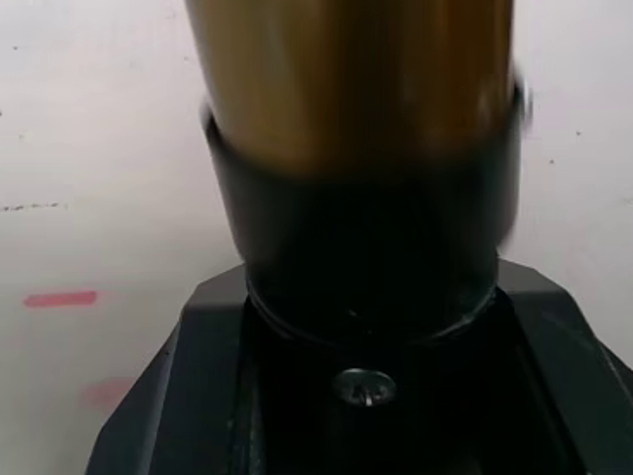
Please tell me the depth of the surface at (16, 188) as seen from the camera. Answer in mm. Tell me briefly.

It's roughly 124 mm from the lens.

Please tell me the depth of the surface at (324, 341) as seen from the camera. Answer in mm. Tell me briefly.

It's roughly 69 mm from the lens.

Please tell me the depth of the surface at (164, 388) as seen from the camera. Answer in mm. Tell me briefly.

It's roughly 65 mm from the lens.

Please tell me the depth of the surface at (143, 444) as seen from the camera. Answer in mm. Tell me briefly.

It's roughly 62 mm from the lens.

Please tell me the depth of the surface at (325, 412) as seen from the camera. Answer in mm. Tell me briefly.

It's roughly 75 mm from the lens.

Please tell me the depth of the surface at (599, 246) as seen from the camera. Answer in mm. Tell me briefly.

It's roughly 117 mm from the lens.

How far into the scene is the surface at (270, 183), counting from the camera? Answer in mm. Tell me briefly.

It's about 60 mm away.

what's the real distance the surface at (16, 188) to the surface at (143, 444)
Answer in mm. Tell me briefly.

Close to 79 mm.

